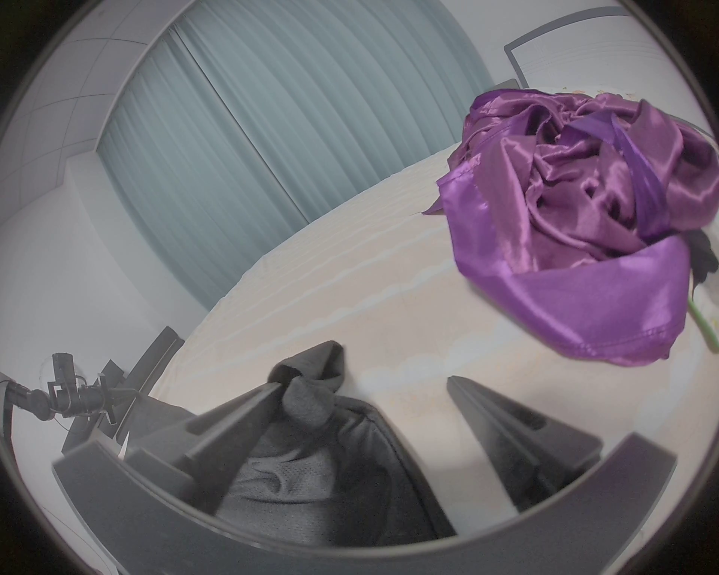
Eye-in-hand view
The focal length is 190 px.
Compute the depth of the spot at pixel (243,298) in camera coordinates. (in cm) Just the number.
48.9

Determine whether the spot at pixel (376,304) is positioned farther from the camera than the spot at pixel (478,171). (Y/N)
Y

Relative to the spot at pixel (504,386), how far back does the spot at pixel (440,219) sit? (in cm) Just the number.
15.1

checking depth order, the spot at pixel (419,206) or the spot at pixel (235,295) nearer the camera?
spot at pixel (419,206)

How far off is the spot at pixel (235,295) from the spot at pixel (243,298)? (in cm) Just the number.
21.6

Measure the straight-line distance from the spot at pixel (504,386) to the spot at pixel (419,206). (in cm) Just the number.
29.2

